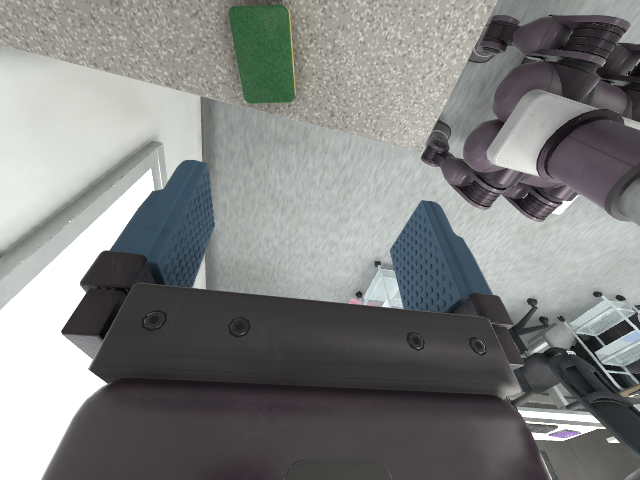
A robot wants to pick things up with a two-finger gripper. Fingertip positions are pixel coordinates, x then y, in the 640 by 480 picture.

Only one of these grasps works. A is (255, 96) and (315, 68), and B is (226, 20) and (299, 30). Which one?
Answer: B

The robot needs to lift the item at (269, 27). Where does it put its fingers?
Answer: [[231, 58], [302, 54]]

